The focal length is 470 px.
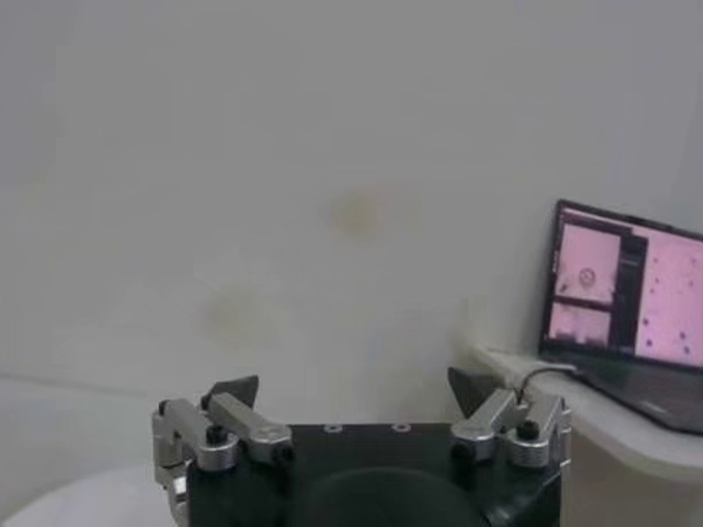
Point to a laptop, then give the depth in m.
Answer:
[639, 287], 0.796 m

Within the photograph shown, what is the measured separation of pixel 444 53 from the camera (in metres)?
0.71

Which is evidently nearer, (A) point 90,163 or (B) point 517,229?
(A) point 90,163

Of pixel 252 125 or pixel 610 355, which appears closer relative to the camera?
pixel 252 125

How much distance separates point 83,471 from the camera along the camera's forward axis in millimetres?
463

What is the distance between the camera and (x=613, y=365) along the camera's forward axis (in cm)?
73.7

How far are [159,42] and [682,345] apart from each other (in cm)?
94.1

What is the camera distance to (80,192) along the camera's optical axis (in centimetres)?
61.3

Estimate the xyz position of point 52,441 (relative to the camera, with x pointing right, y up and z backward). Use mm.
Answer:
(-330, -196, -500)

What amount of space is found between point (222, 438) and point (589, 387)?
60.3cm

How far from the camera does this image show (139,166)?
2.057 ft

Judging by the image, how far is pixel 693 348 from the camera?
81.3 centimetres

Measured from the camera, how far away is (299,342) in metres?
0.70

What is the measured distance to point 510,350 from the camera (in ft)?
2.59

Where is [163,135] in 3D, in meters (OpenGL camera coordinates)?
(-0.255, 0.173, -0.631)

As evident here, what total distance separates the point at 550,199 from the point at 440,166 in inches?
7.87

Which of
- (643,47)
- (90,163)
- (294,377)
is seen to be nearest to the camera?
(90,163)

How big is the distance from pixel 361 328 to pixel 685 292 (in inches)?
22.24
